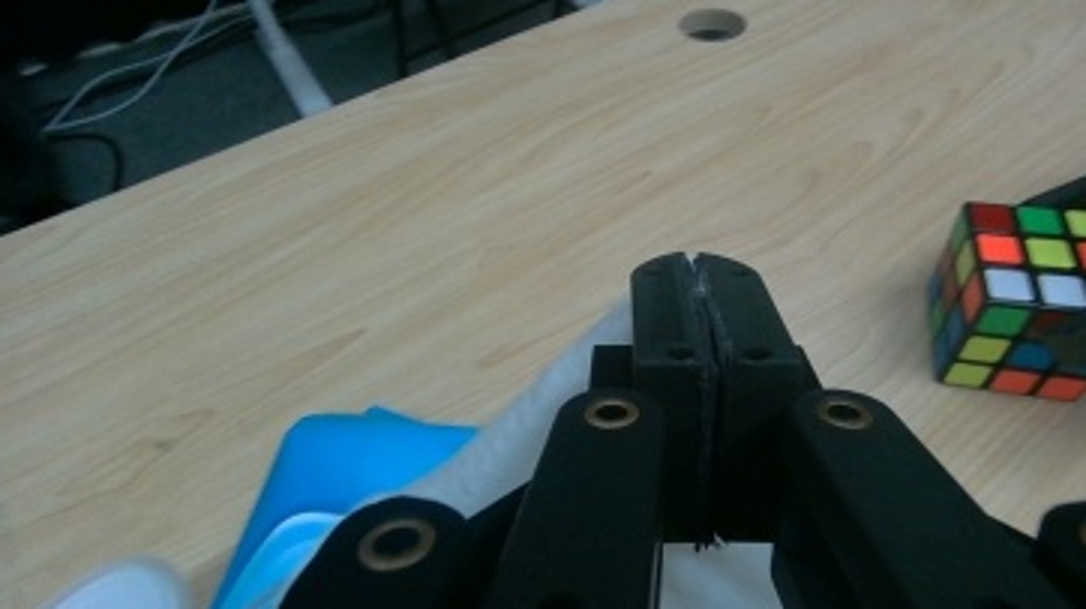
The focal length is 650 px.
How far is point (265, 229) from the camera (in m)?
0.364
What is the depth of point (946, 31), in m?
0.460
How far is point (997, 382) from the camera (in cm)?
26.8
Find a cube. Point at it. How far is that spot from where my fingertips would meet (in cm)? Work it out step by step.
Where the fingertips would meet: pixel (685, 331), depth ≈ 11.4 cm
Cube: pixel (1033, 265), depth ≈ 24.4 cm
Forward = object depth - fingertip depth = 24.4 - 11.4 = 13.0 cm
Right of the fingertips ≈ 14.3 cm
Down from the fingertips ≈ -1.6 cm
Distance = sqrt(forward^2 + right^2 + down^2) = sqrt(13.0^2 + 14.3^2 + (-1.6)^2) = 19.4 cm
